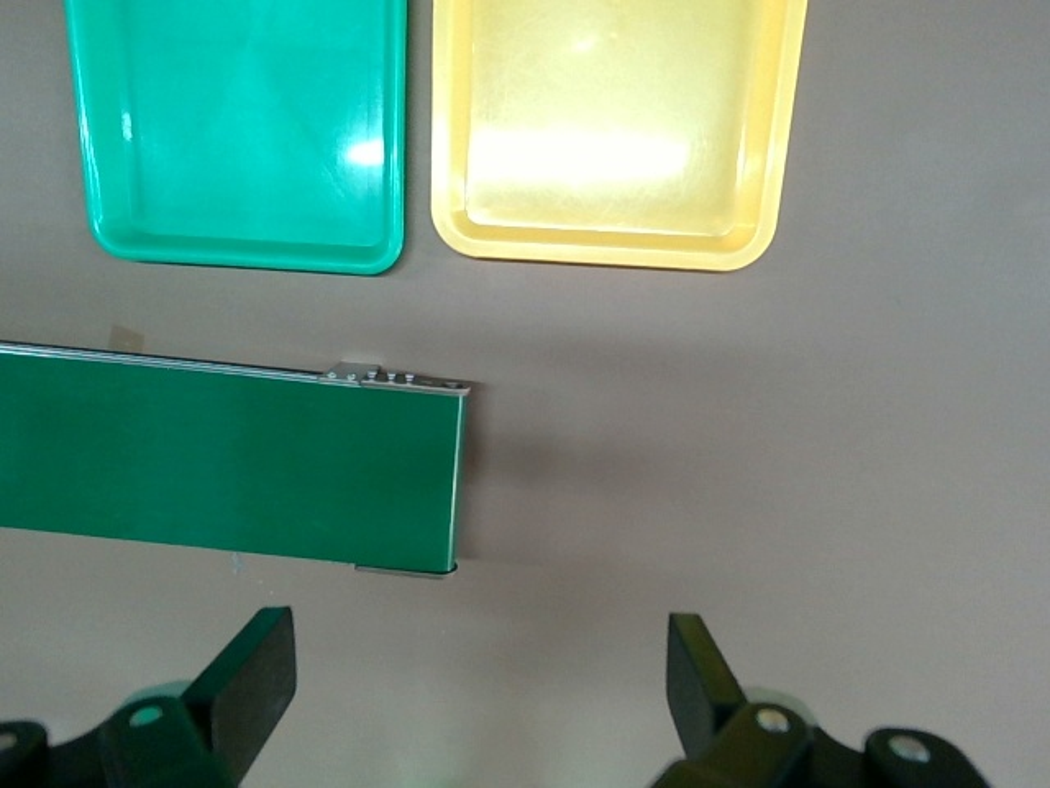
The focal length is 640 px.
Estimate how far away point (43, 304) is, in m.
0.544
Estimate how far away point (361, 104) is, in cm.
49.4
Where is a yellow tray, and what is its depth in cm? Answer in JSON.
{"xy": [611, 132], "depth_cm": 49.3}
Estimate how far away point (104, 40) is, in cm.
48.3
